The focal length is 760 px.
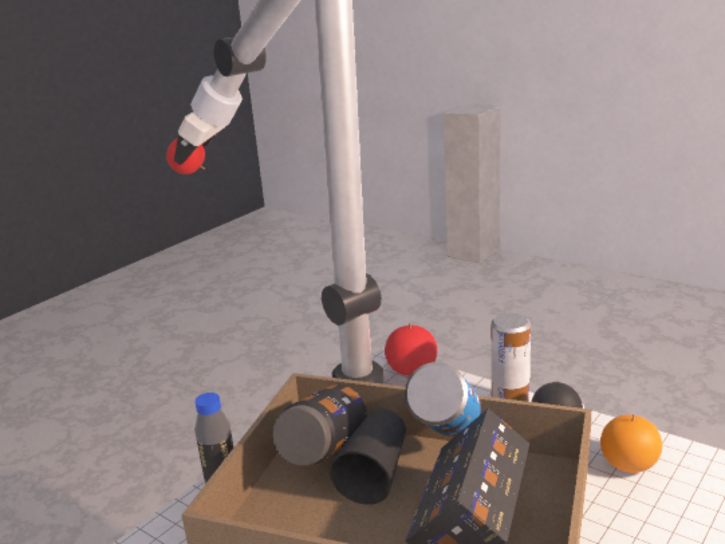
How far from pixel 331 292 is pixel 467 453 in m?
0.33

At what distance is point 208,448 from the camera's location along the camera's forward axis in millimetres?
913

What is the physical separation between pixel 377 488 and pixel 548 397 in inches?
10.06

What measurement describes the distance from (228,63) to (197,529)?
740 mm

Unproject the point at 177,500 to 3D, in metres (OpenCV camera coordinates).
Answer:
(-0.232, 0.286, 0.936)

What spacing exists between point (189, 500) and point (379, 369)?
341mm

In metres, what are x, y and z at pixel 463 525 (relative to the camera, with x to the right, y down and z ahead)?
(0.100, 0.253, 0.751)

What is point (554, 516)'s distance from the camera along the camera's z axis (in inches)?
34.03

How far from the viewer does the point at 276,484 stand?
948mm

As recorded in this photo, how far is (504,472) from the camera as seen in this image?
81.7 cm

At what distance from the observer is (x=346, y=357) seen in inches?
43.39

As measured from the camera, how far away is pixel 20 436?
102.20 inches

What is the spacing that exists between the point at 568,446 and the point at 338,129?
493mm

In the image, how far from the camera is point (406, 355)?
3.709ft

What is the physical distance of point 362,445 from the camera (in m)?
0.89

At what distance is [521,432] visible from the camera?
0.97 metres

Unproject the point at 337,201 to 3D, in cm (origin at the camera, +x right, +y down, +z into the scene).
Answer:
(-3.4, -9.3, 100.3)
